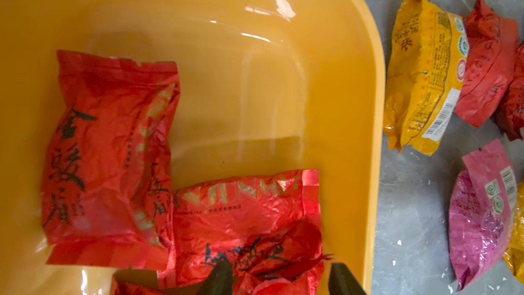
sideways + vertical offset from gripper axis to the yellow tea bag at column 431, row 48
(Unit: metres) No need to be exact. Right by 0.11 meters, up by 0.07 meters
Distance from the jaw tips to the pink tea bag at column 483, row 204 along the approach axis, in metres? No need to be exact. 0.09 meters
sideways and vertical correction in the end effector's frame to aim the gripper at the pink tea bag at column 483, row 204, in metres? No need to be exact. Right by 0.17 meters, down by 0.04 meters
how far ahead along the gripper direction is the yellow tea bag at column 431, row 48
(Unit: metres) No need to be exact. 0.11 meters
